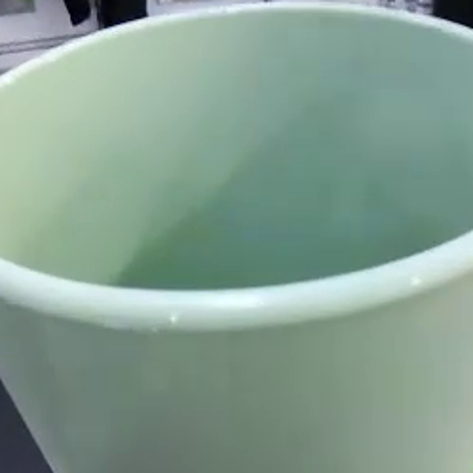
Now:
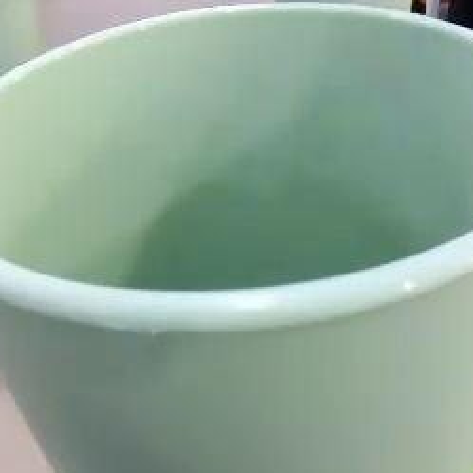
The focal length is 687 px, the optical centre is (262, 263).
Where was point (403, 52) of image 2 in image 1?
on the gripper
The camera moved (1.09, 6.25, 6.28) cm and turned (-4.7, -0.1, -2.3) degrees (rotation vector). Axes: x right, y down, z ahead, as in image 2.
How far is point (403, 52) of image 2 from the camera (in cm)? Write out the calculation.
Match in image 1: it moves with the camera, so can't triangulate
Estimated depth: about 10.7 cm
